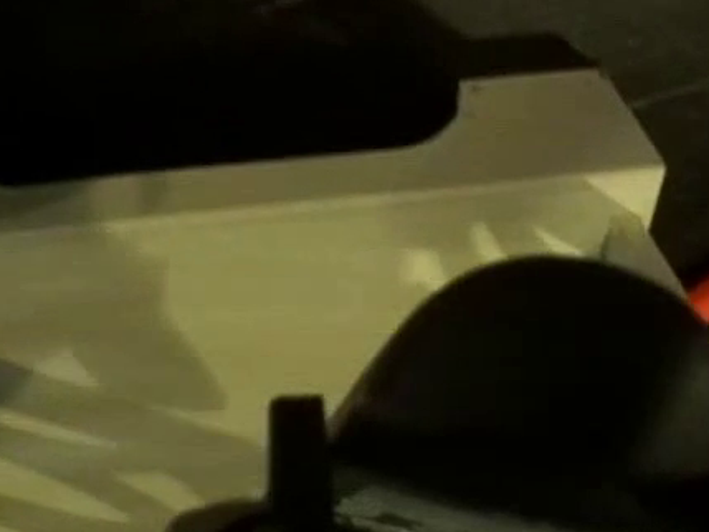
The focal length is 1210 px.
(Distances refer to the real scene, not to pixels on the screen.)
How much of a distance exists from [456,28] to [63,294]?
0.23m

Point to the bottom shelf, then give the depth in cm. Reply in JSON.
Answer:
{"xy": [285, 276], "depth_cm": 58.0}

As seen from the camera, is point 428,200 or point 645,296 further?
point 428,200

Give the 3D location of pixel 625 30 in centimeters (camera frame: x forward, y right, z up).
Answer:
(63.6, 13.8, 12.0)

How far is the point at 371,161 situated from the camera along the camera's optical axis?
0.58m

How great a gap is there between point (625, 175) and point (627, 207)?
0.74 inches

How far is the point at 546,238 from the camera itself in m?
0.60

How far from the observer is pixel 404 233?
579 millimetres

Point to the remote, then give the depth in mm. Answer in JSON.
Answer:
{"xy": [549, 384], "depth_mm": 152}

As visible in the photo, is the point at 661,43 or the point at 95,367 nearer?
the point at 95,367

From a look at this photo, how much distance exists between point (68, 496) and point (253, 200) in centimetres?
21.6

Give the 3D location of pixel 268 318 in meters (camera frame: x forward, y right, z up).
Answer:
(0.596, -0.043, -0.026)

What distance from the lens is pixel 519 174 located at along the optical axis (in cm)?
58.1

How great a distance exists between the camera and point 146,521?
2.231ft

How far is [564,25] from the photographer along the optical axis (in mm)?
627

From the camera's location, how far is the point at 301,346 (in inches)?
24.20

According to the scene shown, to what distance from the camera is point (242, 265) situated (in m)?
0.57

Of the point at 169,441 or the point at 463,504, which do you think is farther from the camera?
the point at 169,441

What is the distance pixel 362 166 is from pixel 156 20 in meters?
0.12
